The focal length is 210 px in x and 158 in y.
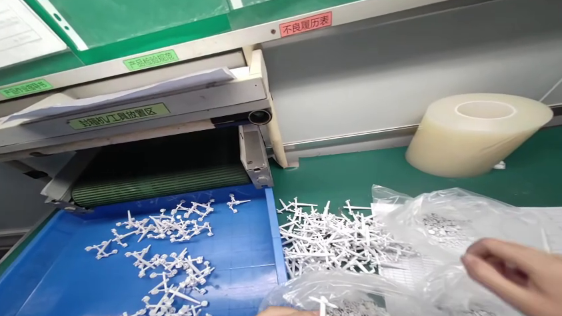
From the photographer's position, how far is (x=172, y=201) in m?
0.527

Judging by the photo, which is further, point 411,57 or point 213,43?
point 411,57

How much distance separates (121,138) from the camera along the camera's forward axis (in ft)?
1.004

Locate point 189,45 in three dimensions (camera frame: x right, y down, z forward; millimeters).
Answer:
(-139, -220, 336)

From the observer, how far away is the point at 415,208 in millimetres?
338

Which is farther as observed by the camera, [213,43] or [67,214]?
[67,214]

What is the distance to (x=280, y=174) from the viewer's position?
0.578 metres

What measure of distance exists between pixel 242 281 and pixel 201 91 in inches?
16.12

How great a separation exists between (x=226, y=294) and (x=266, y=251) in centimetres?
11.8

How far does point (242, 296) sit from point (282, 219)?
0.200 metres

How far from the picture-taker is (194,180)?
41.1cm

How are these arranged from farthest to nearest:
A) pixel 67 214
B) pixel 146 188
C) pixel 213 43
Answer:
pixel 67 214 > pixel 146 188 > pixel 213 43

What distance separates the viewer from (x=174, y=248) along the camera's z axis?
0.416m

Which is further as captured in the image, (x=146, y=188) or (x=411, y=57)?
(x=411, y=57)

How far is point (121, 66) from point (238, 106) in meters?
0.249

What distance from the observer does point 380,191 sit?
1.542 ft

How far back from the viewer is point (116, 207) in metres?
0.533

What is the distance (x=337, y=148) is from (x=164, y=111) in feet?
1.588

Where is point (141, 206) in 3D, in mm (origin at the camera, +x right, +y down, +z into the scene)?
(-394, 179, 542)

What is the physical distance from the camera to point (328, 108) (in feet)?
1.760

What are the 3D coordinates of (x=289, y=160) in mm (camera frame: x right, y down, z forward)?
(25, 10, 625)

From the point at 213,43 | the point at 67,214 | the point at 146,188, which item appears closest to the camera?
the point at 213,43

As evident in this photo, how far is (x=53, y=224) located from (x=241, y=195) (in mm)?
486
